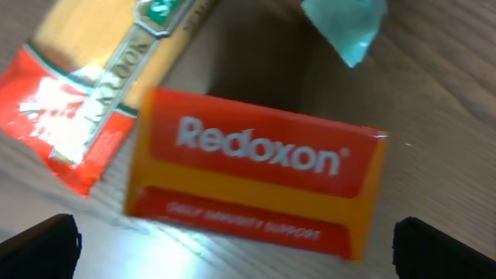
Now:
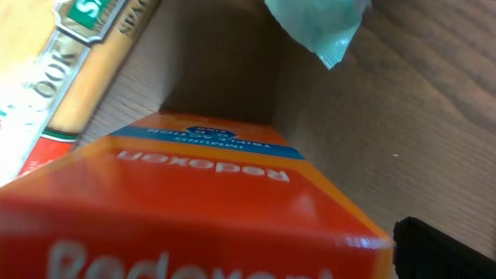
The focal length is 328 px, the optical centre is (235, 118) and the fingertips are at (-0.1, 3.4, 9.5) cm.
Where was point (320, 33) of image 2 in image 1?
[344, 34]
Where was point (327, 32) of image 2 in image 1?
[350, 34]
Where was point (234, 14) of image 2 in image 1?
[271, 20]
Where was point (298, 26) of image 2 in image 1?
[328, 26]
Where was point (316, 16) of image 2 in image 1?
[342, 19]
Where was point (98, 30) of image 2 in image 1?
[166, 27]
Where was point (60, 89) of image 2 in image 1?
[133, 72]
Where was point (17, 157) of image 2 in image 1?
[95, 127]
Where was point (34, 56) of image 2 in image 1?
[116, 45]
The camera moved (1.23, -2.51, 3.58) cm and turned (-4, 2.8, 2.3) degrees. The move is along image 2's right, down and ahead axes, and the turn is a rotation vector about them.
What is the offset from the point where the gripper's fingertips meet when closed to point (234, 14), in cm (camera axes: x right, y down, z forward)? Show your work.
Match in image 1: (271, 20)
Lens distortion: small
Corrected for the turn = (271, 20) rotated by (4, -2.8, -2.3) degrees = (251, -6)
Disparity in y = -6 - 14 = -20 px
Pixels from centre = -6 - 118 = -124 px
Depth = (focal length * move down - pixels from centre * move ahead) / disparity = (328 * (-2.51) - (-124) * 3.58) / (-20) = (-823.28 - (-443.92)) / (-20) = -379.36 / (-20) = 19.0 cm
Right of the camera = (x - centre x) * depth / focal length = (234 - 235) * 19.0 / 328 = -0.1 cm
Down from the camera = (y - centre y) * depth / focal length = (14 - 118) * 19.0 / 328 = -6.0 cm
Offset = (right, down, depth) - fingertips = (-0.1, -6.0, 19.0) - (-0.1, 3.4, 9.5) = (0.0, -9.4, 9.5) cm
Between the fingers? no
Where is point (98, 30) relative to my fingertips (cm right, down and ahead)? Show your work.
Match in image 1: (166, 27)
Lens distortion: small
Corrected for the turn = (166, 27) rotated by (4, -2.8, -2.3) degrees = (143, 4)
Disparity in x = 143 - 98 = 45 px
Pixels from centre = 143 - 235 = -92 px
Depth = (focal length * move right - pixels from centre * move ahead) / disparity = (328 * 1.23 - (-92) * 3.58) / 45 = (403.44 - (-329.36)) / 45 = 732.8 / 45 = 16.3 cm
Right of the camera = (x - centre x) * depth / focal length = (98 - 235) * 16.3 / 328 = -6.8 cm
Down from the camera = (y - centre y) * depth / focal length = (30 - 118) * 16.3 / 328 = -4.4 cm
Offset = (right, down, depth) - fingertips = (-6.8, -4.4, 16.3) - (-0.1, 3.4, 9.5) = (-6.7, -7.8, 6.8) cm
Between the fingers? no
